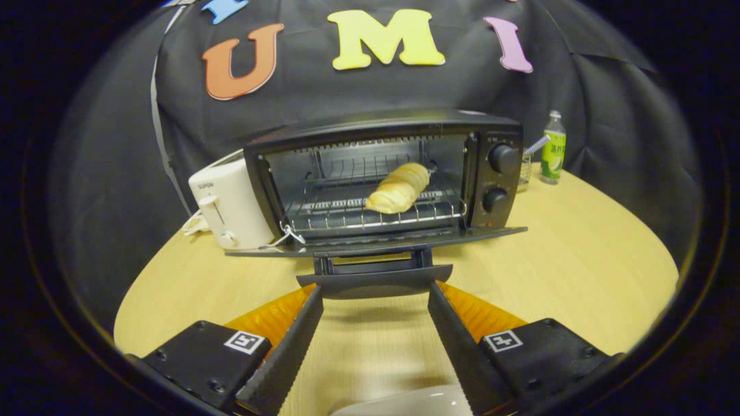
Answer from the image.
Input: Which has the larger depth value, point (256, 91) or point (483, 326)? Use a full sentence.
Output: Between point (256, 91) and point (483, 326), the greater distance from the camera belongs to point (256, 91).
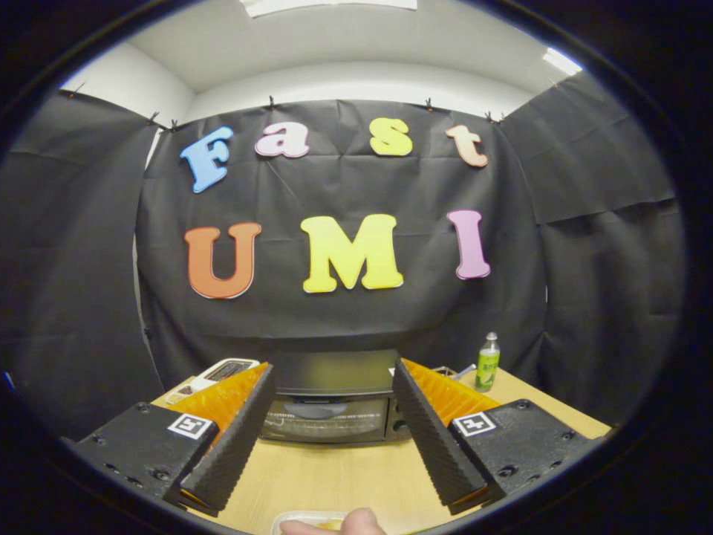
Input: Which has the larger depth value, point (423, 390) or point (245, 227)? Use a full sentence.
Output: Between point (423, 390) and point (245, 227), the greater distance from the camera belongs to point (245, 227).
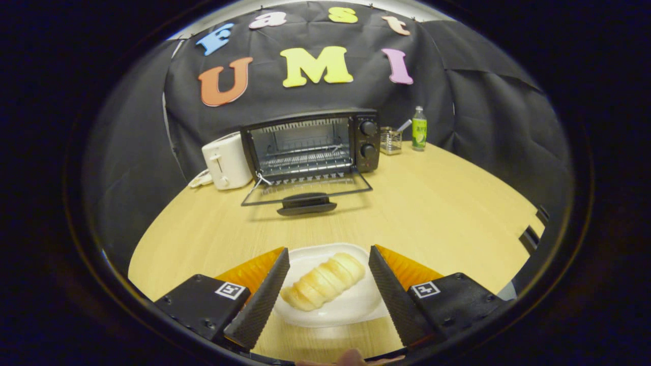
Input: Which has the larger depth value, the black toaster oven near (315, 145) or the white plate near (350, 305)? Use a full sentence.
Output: Between the black toaster oven near (315, 145) and the white plate near (350, 305), the greater distance from the camera belongs to the black toaster oven.
